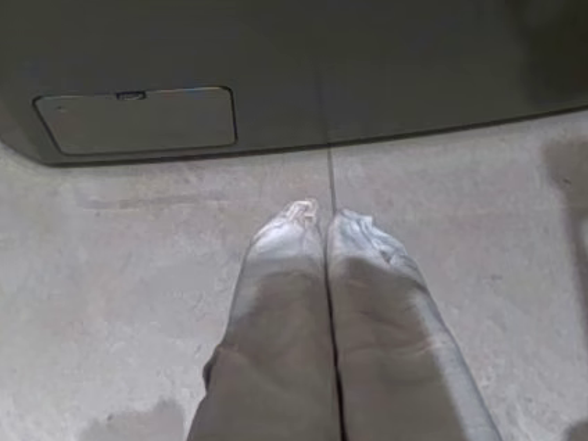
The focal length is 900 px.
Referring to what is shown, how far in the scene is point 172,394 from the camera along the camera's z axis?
797 mm

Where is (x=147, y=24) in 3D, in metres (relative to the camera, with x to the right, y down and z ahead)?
(-0.102, -0.135, 0.641)

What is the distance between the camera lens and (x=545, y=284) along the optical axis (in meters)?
0.83

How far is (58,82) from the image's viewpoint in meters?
0.71

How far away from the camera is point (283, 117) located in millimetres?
796

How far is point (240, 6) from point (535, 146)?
1.212 ft

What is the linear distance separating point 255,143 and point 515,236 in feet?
0.83

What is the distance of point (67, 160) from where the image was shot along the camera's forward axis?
839 mm

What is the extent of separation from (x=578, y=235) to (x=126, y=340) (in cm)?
42.3

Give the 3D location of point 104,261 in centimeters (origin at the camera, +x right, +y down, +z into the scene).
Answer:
(-17.6, 3.8, 83.8)

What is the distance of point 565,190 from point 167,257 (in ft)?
1.23

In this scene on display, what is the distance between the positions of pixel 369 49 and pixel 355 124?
0.12 m

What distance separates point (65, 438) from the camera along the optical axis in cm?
78.4

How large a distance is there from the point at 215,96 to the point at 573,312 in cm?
37.1

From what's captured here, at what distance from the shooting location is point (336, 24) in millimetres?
672

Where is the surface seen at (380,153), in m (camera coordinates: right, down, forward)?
(0.081, -0.062, 0.877)

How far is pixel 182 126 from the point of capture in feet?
2.60

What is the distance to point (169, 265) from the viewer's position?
83.8 centimetres
